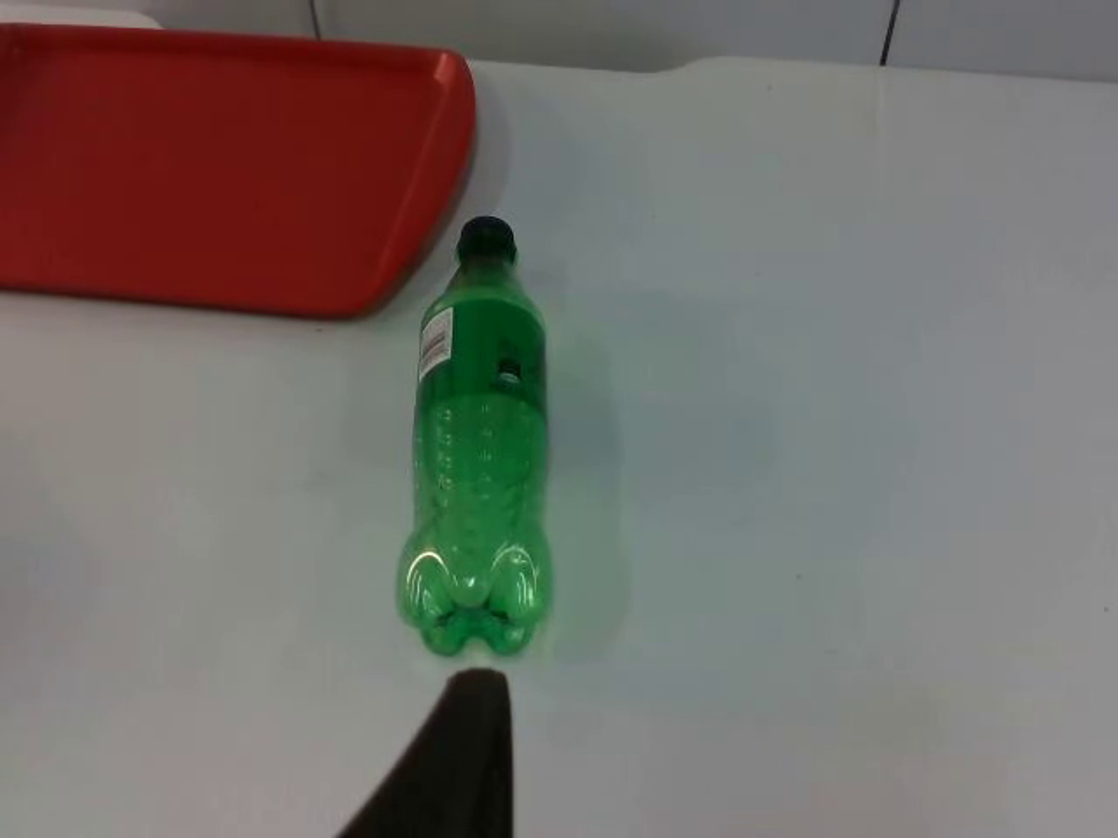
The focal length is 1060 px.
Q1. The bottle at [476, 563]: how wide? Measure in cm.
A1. It measures about 5.6 centimetres.

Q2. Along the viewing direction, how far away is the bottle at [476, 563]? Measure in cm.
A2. About 40.8 centimetres.

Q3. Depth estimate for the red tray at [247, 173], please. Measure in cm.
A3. Roughly 64.6 centimetres.

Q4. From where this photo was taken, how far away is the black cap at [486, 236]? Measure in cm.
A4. Close to 54.6 centimetres.

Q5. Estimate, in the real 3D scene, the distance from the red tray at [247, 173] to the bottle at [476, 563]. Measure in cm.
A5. roughly 35.4 centimetres

